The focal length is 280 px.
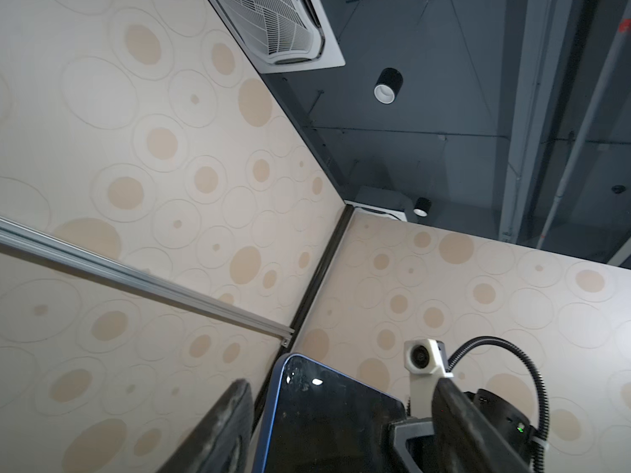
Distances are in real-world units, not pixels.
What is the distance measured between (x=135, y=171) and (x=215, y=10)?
35.5 cm

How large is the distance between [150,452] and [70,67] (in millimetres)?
772

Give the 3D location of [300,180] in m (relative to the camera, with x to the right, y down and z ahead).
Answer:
(-0.045, -0.170, 0.916)

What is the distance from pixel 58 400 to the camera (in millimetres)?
563

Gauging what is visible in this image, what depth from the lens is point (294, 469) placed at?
0.455 ft

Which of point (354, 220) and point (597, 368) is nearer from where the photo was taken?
point (597, 368)

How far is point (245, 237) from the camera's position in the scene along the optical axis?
31.28 inches

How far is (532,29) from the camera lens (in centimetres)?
166.5

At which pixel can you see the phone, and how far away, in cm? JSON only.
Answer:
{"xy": [323, 427], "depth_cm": 15.9}

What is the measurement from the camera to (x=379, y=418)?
0.664 ft

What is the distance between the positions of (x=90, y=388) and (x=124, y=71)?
563 millimetres

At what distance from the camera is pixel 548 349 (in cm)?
67.1

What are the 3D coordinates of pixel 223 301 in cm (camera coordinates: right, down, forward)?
(-24.3, 16.3, 78.8)

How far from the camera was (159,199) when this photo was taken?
0.607 m

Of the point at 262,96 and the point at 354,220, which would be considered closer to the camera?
the point at 262,96

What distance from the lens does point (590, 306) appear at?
66.4 centimetres

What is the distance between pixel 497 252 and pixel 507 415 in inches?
26.00

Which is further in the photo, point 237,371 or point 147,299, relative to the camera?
point 237,371
